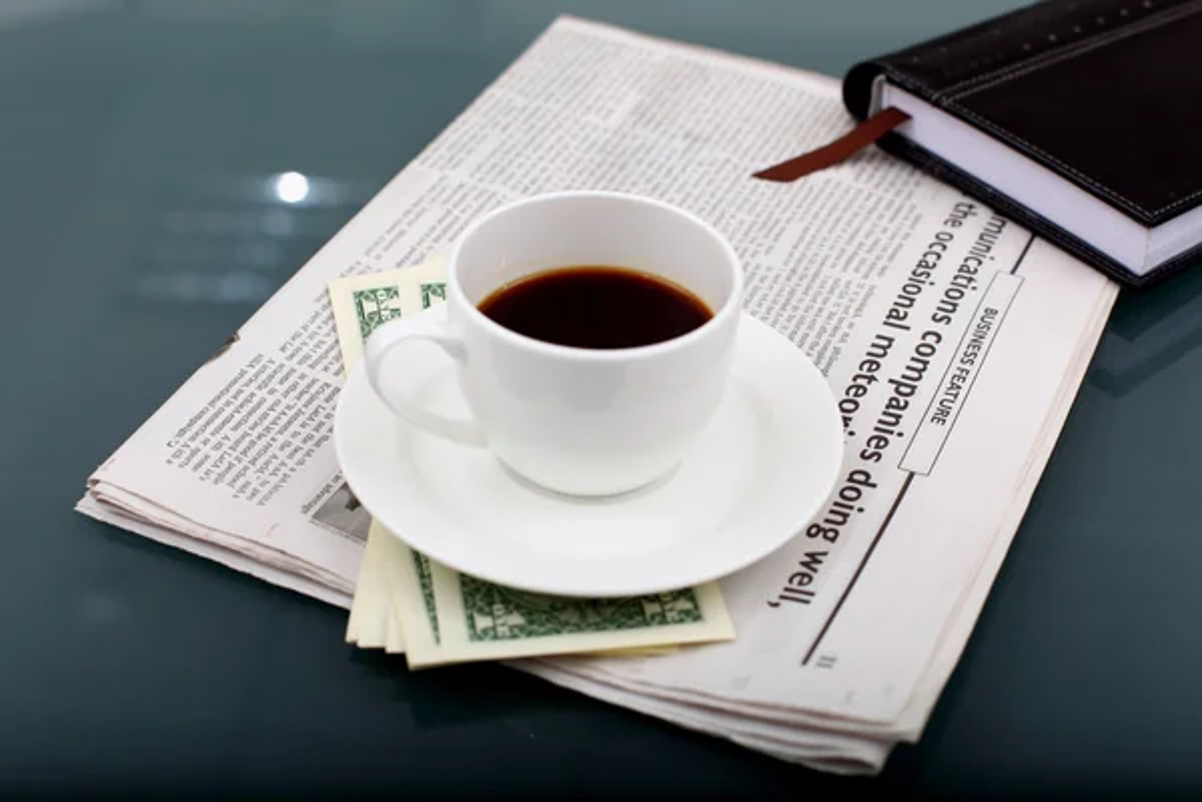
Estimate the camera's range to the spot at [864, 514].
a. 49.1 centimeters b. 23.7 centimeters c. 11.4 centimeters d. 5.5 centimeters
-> a. 49.1 centimeters
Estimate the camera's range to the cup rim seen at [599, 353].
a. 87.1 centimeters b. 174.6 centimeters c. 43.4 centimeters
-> c. 43.4 centimeters
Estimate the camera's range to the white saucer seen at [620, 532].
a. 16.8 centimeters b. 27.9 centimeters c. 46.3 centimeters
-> c. 46.3 centimeters
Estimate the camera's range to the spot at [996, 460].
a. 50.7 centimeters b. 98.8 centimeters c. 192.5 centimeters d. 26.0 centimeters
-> a. 50.7 centimeters
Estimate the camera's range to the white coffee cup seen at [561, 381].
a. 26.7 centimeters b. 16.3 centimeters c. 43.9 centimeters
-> c. 43.9 centimeters
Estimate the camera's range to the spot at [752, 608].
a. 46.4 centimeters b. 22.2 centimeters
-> a. 46.4 centimeters
